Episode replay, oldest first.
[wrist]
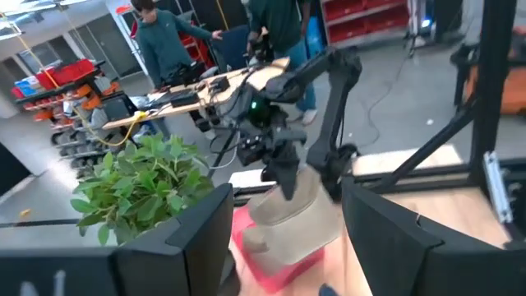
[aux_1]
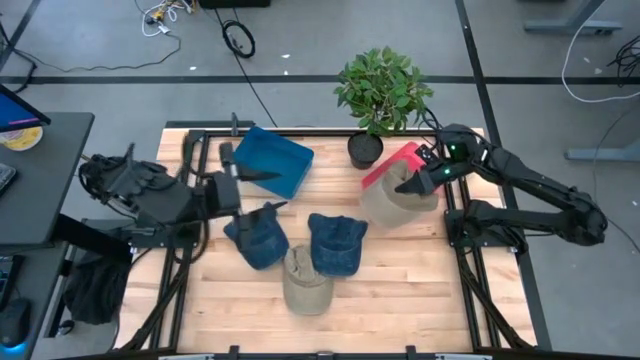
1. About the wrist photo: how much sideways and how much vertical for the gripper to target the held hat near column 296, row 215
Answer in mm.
Right: 49 millimeters / down: 240 millimeters.
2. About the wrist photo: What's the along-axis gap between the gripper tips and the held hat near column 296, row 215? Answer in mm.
346 millimeters.
